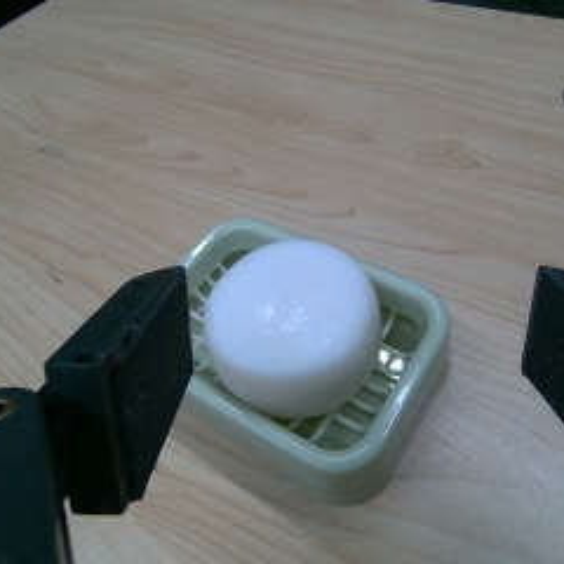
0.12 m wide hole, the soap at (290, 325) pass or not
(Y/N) Y
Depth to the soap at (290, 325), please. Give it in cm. about 17.9 cm
